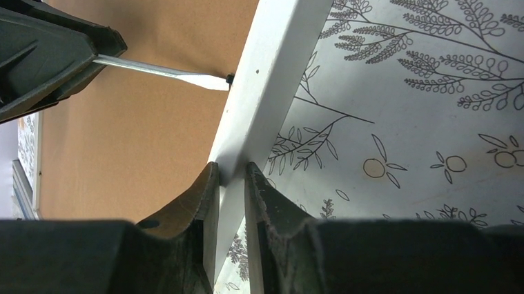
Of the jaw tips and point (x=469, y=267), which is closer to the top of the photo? the jaw tips
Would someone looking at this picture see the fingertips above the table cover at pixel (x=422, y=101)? no
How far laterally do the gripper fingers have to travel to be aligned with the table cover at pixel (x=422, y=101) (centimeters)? 6.9 cm to the right
